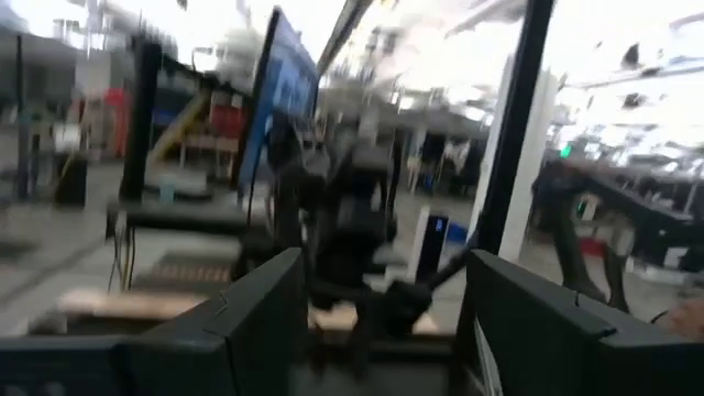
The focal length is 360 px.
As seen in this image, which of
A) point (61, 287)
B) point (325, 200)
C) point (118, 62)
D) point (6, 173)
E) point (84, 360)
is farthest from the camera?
point (118, 62)

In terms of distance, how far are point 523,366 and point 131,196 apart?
981mm

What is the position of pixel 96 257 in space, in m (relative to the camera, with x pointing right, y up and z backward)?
(-1.937, -0.424, -2.638)

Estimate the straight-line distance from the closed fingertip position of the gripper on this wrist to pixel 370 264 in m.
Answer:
0.242

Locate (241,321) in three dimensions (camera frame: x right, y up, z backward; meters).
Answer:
(-0.020, -0.021, -0.062)

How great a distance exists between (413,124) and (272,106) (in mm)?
3846

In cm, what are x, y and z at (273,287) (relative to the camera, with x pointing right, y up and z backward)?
(-1.8, -1.9, -7.7)

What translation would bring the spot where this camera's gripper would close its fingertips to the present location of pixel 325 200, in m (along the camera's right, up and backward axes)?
(-0.042, 0.020, -0.272)

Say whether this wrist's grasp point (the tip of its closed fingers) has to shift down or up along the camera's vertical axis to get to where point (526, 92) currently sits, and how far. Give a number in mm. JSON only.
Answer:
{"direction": "up", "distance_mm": 195}

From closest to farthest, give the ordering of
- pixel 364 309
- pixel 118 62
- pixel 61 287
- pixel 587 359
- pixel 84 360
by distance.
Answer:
1. pixel 84 360
2. pixel 587 359
3. pixel 364 309
4. pixel 61 287
5. pixel 118 62

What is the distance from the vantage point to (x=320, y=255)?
1.098 feet

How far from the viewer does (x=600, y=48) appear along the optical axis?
361.6 centimetres

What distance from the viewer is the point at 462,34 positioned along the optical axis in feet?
13.669

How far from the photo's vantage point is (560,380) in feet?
0.215

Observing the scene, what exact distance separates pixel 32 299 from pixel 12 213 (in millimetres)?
1700

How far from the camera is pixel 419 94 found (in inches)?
173.86

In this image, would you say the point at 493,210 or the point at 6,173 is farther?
the point at 6,173

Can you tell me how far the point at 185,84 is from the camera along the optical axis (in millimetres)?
939

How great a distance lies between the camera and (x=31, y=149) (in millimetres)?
3349

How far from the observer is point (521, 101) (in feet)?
1.895

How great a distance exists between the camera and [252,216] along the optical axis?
36.14 inches

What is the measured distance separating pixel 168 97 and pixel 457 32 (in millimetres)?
4082

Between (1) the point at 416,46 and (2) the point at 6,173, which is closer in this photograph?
(2) the point at 6,173

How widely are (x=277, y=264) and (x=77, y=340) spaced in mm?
56

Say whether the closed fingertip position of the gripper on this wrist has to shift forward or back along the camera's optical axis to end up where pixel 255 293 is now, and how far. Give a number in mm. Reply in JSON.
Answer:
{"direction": "back", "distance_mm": 35}

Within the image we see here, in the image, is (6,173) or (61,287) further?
(6,173)

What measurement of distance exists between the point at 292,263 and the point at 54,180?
444.3cm
